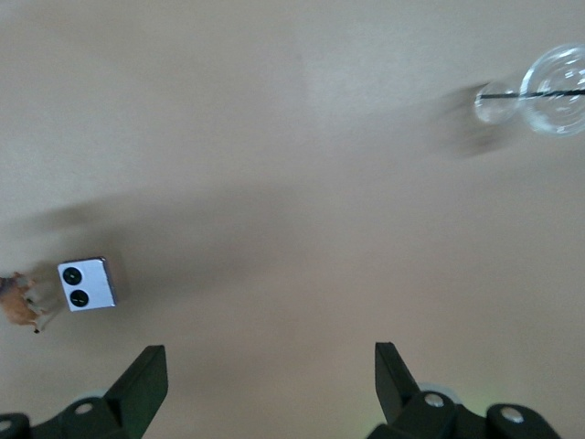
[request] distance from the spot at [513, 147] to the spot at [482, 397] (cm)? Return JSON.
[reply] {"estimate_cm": 44.6}
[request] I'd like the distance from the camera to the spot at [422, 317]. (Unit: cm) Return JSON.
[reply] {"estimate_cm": 60.4}
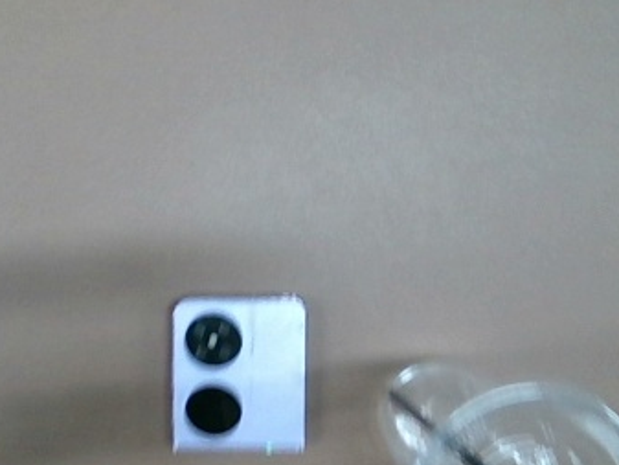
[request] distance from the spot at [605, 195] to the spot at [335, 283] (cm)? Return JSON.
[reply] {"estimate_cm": 16.3}
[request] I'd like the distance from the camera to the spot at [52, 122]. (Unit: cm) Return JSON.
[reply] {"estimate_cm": 39.0}
